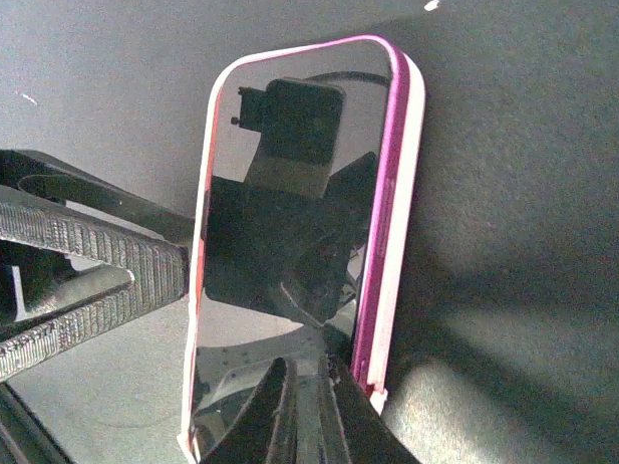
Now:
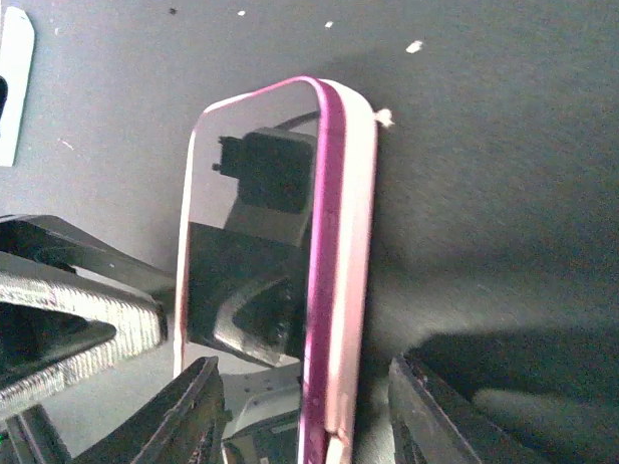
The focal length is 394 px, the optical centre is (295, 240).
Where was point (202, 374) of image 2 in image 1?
on the gripper
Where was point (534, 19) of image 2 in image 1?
out of view
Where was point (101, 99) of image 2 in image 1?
[72, 49]
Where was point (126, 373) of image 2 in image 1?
[109, 333]
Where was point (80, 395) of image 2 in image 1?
[52, 360]
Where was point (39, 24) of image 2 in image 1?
out of view
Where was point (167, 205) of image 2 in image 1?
[157, 160]
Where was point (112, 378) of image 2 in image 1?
[92, 339]
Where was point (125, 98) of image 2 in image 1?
[104, 49]
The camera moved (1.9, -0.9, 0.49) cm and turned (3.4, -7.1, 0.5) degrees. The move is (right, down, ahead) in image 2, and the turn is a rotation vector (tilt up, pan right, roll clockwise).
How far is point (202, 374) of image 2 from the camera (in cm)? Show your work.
Match in image 1: it moves with the camera, so can't triangulate
Estimated depth ≈ 8.1 cm
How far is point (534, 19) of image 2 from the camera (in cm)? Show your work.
Match in image 1: out of view, so can't triangulate
Estimated depth ≈ 7.9 cm
